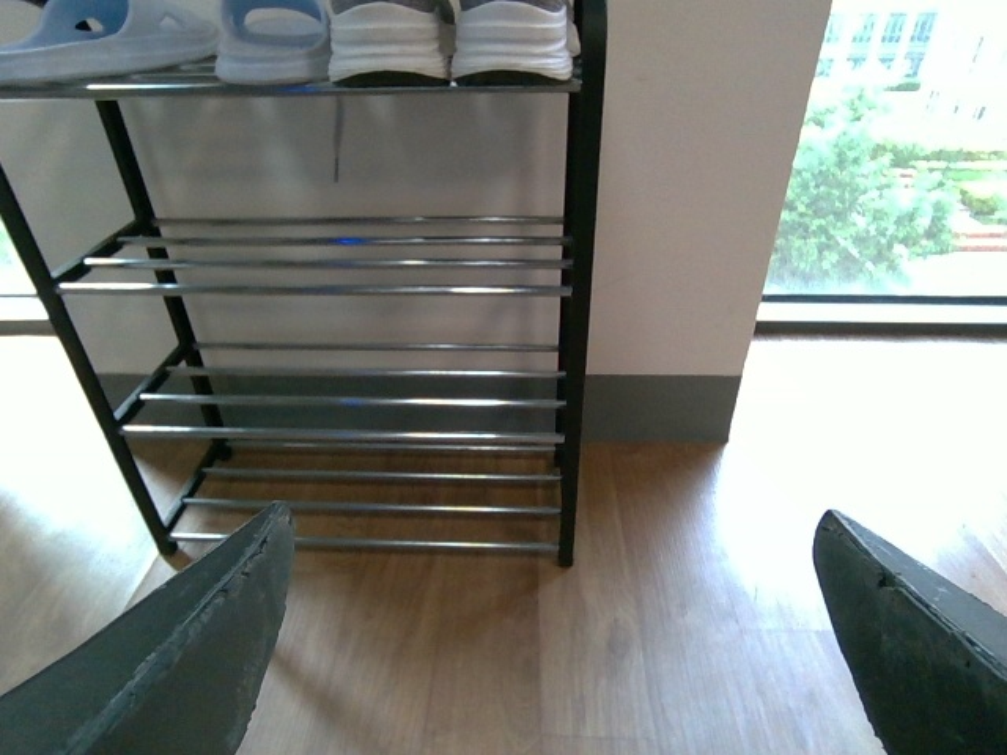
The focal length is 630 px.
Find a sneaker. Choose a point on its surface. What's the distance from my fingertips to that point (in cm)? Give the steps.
Where the fingertips would meet: pixel (553, 525), depth ≈ 10.0 cm
Sneaker: pixel (386, 40), depth ≈ 42.9 cm
Ahead = object depth - fingertip depth = 42.9 - 10.0 = 32.9 cm
Right of the fingertips ≈ -8.9 cm
Down from the fingertips ≈ -26.1 cm
Total distance = √(ahead² + right² + down²) = √(32.9² + (-8.9)² + (-26.1)²) = 42.9 cm
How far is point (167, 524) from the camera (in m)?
0.787
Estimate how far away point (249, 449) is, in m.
0.932
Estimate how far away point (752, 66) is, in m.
0.643
